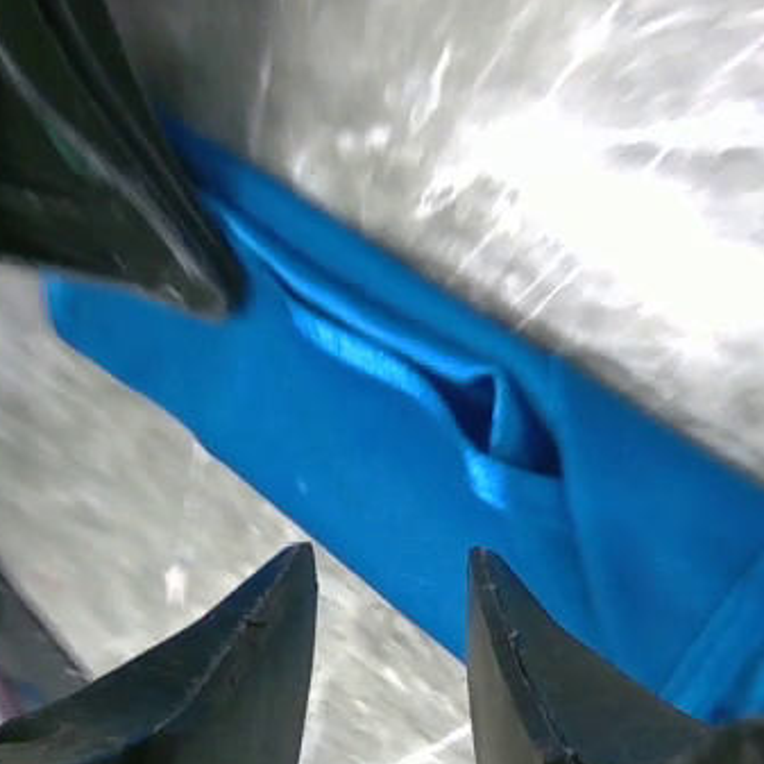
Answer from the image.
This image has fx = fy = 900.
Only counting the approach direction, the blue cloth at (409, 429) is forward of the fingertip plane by six centimetres.
